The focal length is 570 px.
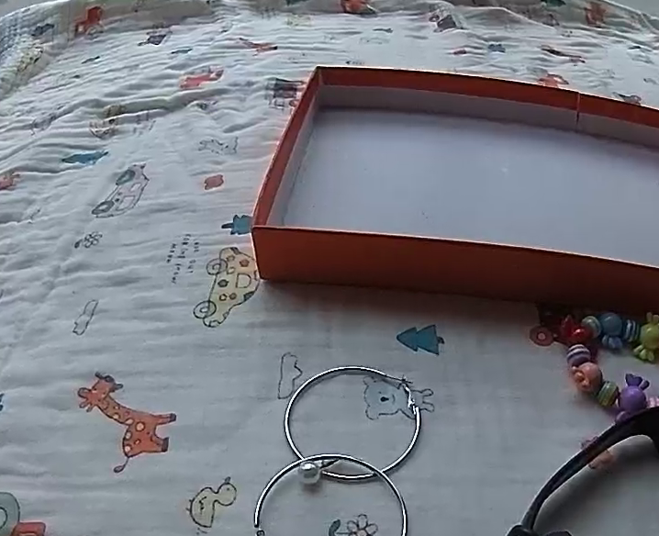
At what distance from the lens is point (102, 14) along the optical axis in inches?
21.09

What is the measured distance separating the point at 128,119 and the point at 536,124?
29.6 cm

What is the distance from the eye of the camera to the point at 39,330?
0.243 meters

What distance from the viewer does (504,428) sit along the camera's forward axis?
19.6cm

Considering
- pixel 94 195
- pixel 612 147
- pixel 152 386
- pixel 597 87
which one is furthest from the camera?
pixel 597 87

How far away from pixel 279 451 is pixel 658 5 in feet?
2.425

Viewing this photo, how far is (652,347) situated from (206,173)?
0.260 meters

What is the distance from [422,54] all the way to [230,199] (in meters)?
0.258

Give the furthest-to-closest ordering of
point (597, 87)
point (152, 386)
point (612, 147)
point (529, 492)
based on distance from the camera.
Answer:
1. point (597, 87)
2. point (612, 147)
3. point (152, 386)
4. point (529, 492)

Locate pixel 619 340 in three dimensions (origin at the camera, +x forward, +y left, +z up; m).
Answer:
(0.222, -0.127, -0.027)

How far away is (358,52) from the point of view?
1.545 feet

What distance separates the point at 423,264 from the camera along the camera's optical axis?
23.9 cm

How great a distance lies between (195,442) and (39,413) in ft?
0.240

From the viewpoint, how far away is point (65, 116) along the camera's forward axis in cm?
41.3

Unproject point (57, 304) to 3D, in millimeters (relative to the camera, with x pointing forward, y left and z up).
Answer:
(255, 133, -13)

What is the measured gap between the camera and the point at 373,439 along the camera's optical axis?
19.4 cm

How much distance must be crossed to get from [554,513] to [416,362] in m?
0.081

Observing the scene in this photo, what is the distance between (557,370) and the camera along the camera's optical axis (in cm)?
21.5

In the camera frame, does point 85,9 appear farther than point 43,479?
Yes

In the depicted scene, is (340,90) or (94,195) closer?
(94,195)

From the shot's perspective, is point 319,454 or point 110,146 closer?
point 319,454

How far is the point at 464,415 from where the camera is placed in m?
0.201

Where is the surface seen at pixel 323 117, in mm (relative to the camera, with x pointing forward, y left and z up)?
(381, 4, 105)
